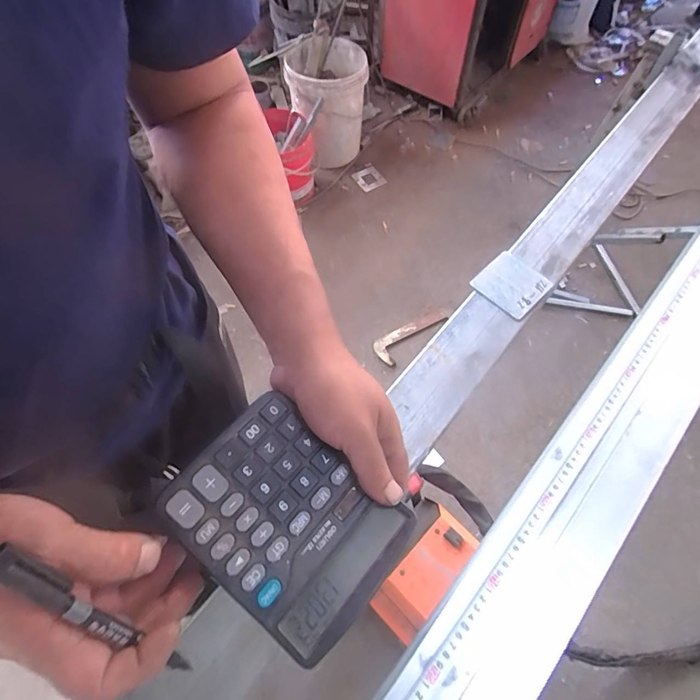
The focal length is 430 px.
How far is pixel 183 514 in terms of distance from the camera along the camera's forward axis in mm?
278

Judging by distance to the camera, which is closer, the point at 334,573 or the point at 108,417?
the point at 334,573

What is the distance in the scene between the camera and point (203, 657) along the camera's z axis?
1.299 feet

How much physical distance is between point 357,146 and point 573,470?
1818 mm

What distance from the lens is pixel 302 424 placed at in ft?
1.044

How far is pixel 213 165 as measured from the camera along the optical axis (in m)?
0.329

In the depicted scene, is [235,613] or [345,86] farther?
[345,86]

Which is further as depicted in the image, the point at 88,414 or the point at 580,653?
the point at 580,653

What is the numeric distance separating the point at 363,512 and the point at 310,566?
4.9cm

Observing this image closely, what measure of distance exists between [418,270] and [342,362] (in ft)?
4.675

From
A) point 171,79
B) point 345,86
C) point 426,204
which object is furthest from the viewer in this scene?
point 426,204

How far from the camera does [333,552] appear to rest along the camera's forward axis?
0.292 metres

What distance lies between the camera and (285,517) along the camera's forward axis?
0.293 m

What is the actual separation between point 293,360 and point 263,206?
0.121 metres

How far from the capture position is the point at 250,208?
32.4 centimetres

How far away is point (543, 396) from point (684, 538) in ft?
1.750

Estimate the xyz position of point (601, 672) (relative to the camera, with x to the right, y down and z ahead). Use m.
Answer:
(0.614, 0.789, 1.059)

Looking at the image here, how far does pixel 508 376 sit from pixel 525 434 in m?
0.192

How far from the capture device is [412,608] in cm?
80.4

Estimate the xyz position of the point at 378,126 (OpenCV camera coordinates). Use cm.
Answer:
(14.0, -108.4, 210.4)

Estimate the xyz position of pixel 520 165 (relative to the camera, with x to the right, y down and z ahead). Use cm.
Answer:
(78.6, -85.4, 200.1)

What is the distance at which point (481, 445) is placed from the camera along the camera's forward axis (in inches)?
53.01

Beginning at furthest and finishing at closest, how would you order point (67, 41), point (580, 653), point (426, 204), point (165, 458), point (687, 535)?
point (426, 204), point (687, 535), point (580, 653), point (165, 458), point (67, 41)
